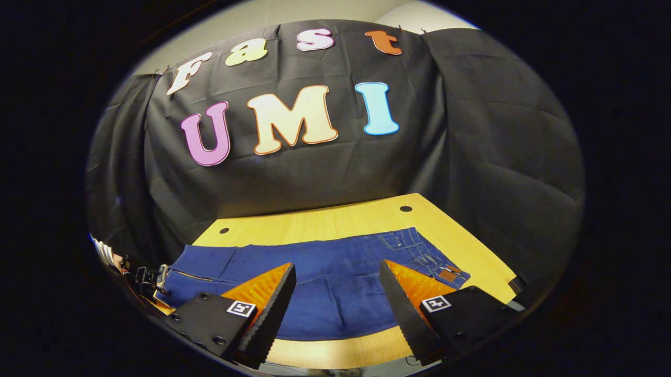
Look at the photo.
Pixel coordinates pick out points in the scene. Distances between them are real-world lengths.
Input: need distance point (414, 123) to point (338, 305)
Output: 30.1 inches
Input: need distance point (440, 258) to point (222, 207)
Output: 33.1 inches
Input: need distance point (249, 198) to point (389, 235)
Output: 22.3 inches
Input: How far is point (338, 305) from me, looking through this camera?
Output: 10.2 inches
